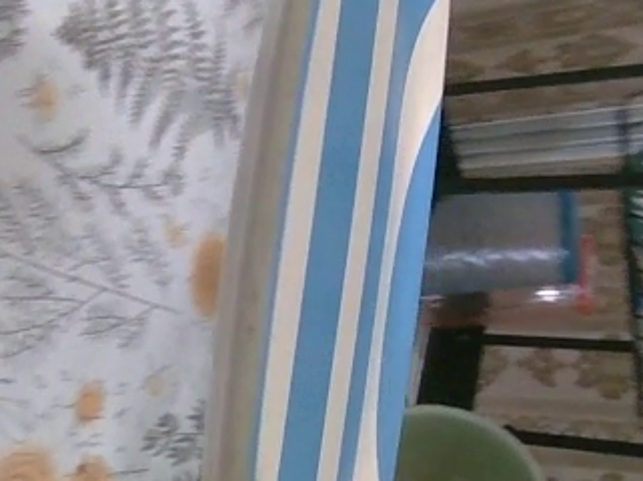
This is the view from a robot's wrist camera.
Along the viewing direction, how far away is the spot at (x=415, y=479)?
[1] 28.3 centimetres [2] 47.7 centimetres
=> [2] 47.7 centimetres
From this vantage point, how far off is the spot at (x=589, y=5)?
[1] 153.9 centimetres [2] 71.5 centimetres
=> [2] 71.5 centimetres
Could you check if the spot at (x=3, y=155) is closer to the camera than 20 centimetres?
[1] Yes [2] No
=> [2] No
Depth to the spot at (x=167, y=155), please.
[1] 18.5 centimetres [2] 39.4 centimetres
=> [2] 39.4 centimetres
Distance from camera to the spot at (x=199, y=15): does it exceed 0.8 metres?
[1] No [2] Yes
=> [1] No
